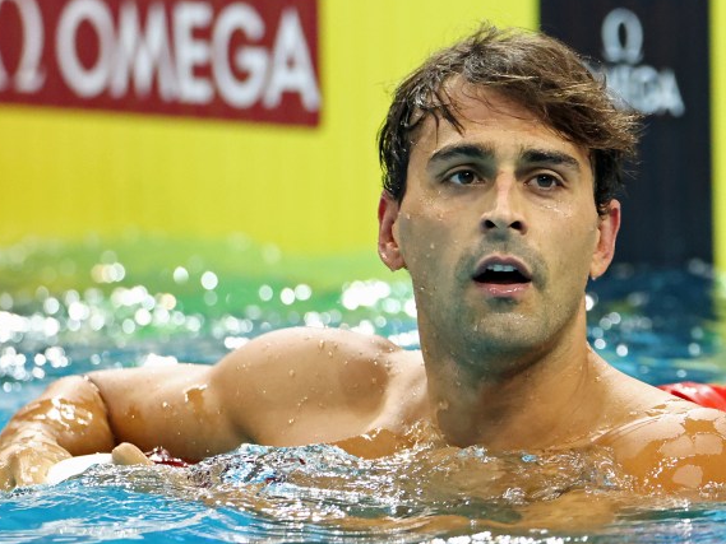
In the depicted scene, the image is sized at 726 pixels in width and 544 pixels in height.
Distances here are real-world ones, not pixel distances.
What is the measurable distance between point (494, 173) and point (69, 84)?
8.67m

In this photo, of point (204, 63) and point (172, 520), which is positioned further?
point (204, 63)

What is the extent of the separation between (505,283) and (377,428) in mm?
786

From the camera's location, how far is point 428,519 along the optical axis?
183 inches

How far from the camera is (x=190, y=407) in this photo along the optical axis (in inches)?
236

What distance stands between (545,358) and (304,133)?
902cm

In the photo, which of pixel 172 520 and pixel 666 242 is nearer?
pixel 172 520

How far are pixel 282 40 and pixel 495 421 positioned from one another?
8657 millimetres

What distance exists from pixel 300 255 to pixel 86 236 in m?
1.04

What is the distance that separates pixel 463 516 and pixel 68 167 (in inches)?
358

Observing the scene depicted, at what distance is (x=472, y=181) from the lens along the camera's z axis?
4878 millimetres

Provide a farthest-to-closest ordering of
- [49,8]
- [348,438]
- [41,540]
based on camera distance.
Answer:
[49,8]
[348,438]
[41,540]

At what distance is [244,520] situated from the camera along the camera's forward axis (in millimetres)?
4759

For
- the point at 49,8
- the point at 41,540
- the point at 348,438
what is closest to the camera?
the point at 41,540

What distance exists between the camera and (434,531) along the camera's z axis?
4.53 m

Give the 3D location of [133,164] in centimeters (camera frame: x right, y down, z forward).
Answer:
(-109, -51, 1372)

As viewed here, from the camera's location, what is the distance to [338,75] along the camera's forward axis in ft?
45.8

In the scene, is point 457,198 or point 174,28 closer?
point 457,198

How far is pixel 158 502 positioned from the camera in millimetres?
4963

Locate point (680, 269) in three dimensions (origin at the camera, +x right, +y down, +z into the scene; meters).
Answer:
(1.59, -0.01, 14.40)

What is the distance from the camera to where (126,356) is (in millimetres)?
9846

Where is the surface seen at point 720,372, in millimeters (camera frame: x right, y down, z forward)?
(1193, 337, 9625)

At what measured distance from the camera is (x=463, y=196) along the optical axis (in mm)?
4847
